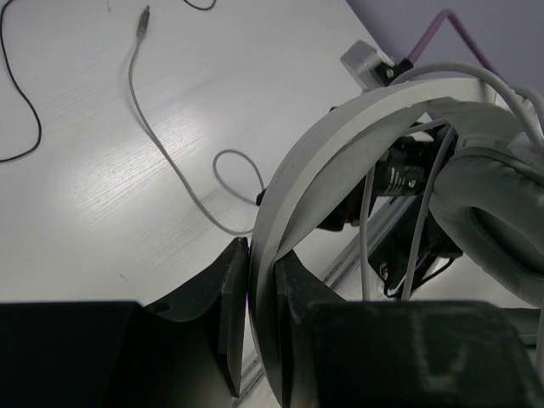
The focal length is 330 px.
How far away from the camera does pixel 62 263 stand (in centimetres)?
38.2

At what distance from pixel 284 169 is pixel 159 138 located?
39.2 centimetres

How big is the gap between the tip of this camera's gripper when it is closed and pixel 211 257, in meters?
0.322

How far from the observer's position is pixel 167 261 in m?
0.432

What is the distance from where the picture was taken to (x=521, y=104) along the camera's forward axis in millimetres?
123

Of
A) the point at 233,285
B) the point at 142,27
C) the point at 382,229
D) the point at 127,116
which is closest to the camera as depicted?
the point at 233,285

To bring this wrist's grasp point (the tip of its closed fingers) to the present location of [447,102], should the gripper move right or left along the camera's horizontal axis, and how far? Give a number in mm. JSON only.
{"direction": "right", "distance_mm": 71}

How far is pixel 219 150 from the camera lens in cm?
49.8

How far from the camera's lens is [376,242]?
577 millimetres

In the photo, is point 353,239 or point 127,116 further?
point 353,239

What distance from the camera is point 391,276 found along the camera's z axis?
0.573m

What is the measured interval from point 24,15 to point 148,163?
242mm

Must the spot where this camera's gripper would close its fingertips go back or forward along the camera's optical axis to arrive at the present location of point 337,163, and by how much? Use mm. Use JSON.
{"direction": "back", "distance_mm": 30}

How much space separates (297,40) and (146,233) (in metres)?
0.444

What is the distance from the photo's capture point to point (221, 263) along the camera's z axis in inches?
4.36

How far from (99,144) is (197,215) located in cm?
15.6

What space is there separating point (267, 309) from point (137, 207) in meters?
0.361

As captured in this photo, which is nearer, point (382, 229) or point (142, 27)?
point (142, 27)

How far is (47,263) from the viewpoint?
37.6 centimetres

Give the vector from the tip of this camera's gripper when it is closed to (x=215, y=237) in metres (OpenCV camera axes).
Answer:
(-0.077, 0.024, 0.316)

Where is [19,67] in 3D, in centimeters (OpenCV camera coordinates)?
(-31.7, -17.5, 40.9)

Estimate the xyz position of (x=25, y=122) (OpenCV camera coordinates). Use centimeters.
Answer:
(-30.1, -10.4, 39.8)

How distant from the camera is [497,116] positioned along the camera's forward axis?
0.136 metres

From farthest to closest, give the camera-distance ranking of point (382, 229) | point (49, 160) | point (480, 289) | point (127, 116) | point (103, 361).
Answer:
1. point (480, 289)
2. point (382, 229)
3. point (127, 116)
4. point (49, 160)
5. point (103, 361)

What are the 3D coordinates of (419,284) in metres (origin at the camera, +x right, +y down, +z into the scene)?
(0.262, 0.137, 0.598)

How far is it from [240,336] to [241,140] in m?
0.431

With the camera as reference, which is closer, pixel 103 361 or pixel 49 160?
pixel 103 361
